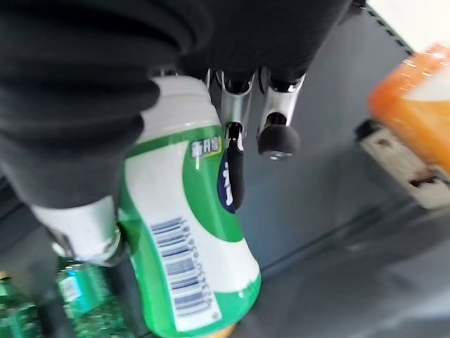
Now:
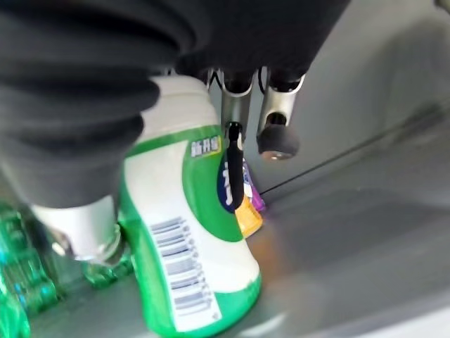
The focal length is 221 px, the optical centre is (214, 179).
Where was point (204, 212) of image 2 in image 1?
moved
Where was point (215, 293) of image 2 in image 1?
moved
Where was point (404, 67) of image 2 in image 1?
[338, 174]
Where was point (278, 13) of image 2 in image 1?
on the gripper
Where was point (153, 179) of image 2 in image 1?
moved
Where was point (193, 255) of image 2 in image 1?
moved
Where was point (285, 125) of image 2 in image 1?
on the gripper
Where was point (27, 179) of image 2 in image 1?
on the gripper
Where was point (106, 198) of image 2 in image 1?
on the gripper
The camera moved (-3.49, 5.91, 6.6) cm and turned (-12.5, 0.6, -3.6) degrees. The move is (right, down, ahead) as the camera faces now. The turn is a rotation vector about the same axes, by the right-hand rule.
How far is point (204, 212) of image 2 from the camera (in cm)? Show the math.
Same point in image 1: it moved, so can't triangulate
Depth by eye ≈ 8.0 cm
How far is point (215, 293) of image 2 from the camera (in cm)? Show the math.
Same point in image 1: it moved, so can't triangulate
Depth by eye ≈ 7.9 cm
